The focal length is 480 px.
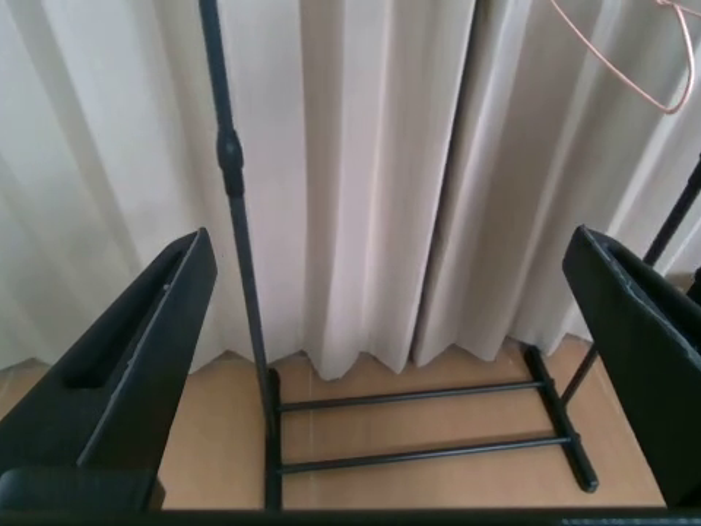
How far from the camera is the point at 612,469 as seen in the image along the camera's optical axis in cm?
115.1

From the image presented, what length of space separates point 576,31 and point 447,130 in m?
0.239

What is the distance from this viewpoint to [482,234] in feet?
3.541

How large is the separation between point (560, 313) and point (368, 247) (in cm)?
55.2

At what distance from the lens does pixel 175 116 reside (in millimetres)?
837

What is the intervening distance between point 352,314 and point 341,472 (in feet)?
1.221

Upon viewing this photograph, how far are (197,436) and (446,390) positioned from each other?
646 mm

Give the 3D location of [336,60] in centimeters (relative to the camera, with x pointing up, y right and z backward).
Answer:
(30.4, -2.0, -71.9)

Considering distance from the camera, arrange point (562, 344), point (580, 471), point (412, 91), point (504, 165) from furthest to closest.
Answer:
point (562, 344) → point (580, 471) → point (504, 165) → point (412, 91)

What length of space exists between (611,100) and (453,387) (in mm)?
795

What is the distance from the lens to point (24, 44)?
0.713m

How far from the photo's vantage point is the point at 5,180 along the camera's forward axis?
2.863 ft

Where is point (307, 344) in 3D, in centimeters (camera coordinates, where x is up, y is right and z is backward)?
(-21.4, -11.3, -128.4)

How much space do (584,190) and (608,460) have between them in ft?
2.220

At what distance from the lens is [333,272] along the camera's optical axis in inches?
40.04

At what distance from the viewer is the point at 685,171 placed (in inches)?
39.16

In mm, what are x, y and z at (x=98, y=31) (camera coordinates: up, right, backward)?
(335, -363, -696)

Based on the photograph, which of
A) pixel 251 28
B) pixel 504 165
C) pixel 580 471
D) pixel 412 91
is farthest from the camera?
pixel 580 471

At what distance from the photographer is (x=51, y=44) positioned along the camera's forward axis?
2.273 ft

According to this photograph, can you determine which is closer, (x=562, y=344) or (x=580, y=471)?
(x=580, y=471)

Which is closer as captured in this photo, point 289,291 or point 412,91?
point 412,91

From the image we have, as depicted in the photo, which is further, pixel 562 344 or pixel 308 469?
pixel 562 344

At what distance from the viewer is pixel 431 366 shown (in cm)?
134.9
